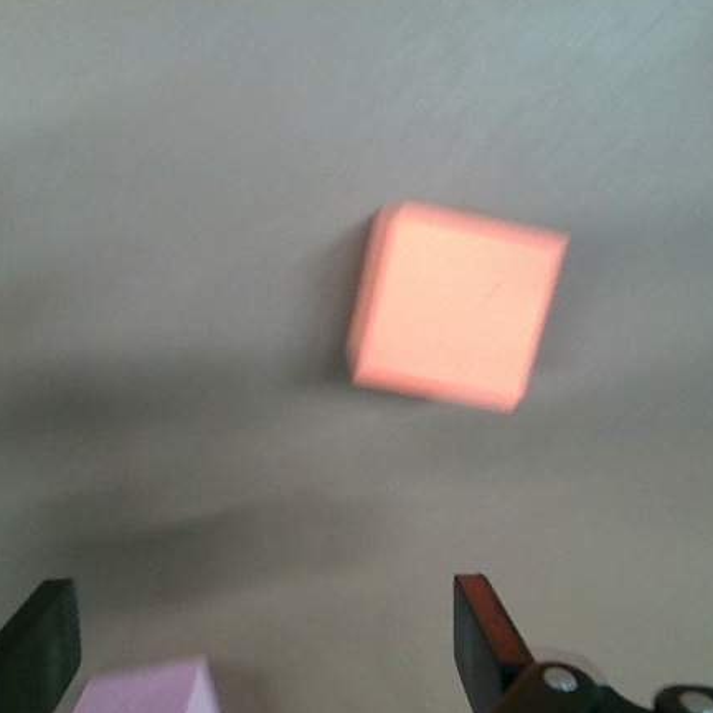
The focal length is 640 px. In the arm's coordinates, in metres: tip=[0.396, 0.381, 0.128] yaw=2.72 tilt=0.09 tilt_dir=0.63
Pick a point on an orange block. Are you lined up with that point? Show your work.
Orange block: pixel (459, 284)
Spot straight below the gripper: (296, 429)
Error right in the picture ≈ 0.058 m
Error up in the picture ≈ 0.070 m
Picture right, in the arm's axes = (cos(yaw), sin(yaw)) = (cos(2.72), sin(2.72)) = (-0.912, 0.409)
Picture up, in the arm's axes = (-sin(yaw), cos(yaw)) = (-0.409, -0.912)
Move = error right × picture right + error up × picture up = 0.058 × (-0.912, 0.409) + 0.070 × (-0.409, -0.912) = (-0.082, -0.040) m
Target = tip + move = (0.396, 0.381) + (-0.082, -0.040) = (0.314, 0.341) m
Distance to move = √((-0.082)² + (-0.040)²) = 0.091 m
Lined up (within 0.02 m)? 0.091 ≥ 0.02, so no
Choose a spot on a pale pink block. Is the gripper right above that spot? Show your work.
Pale pink block: pixel (165, 689)
Spot straight below the gripper: (296, 429)
Error right in the picture ≈ -0.065 m
Error up in the picture ≈ -0.126 m
Picture right, in the arm's axes = (cos(yaw), sin(yaw)) = (cos(2.72), sin(2.72)) = (-0.912, 0.409)
Picture up, in the arm's axes = (-sin(yaw), cos(yaw)) = (-0.409, -0.912)
Move = error right × picture right + error up × picture up = -0.065 × (-0.912, 0.409) + (-0.126) × (-0.409, -0.912) = (0.111, 0.088) m
Target = tip + move = (0.396, 0.381) + (0.111, 0.088) = (0.507, 0.469) m
Distance to move = √(0.111² + 0.088²) = 0.142 m
Lined up (within 0.02 m)? 0.142 ≥ 0.02, so no
